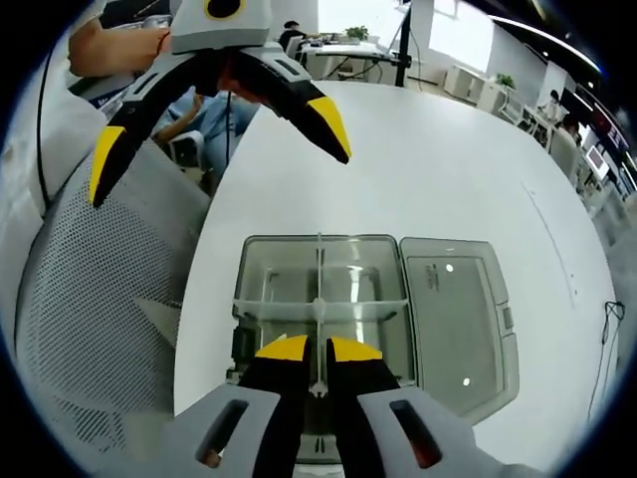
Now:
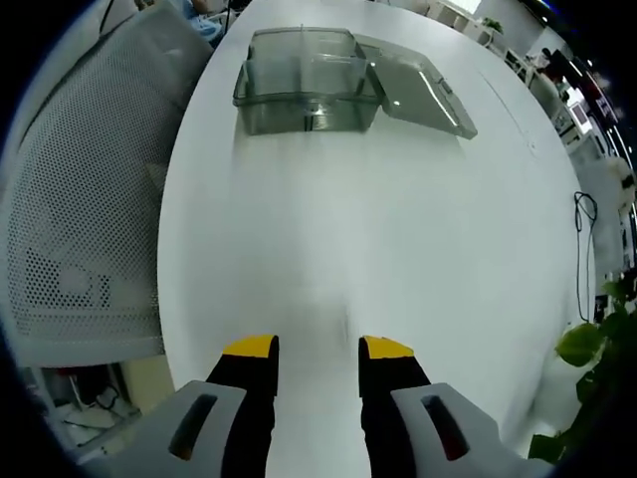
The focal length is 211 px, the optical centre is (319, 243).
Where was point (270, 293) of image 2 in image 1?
out of view
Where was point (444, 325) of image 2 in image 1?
out of view
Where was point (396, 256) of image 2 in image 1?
out of view
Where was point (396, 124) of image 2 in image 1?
hidden
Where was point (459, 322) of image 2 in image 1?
out of view
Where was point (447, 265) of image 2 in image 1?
out of view
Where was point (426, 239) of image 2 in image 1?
out of view
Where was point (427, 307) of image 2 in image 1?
out of view
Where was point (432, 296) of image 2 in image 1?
out of view
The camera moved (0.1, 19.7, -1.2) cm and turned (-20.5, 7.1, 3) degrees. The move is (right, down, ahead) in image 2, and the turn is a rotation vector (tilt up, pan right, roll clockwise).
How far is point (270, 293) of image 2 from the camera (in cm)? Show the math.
In image 1: out of view, so can't triangulate
Estimated depth ≈ 13.8 cm
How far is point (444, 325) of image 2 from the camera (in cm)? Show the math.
In image 1: out of view, so can't triangulate
Estimated depth ≈ 14.3 cm
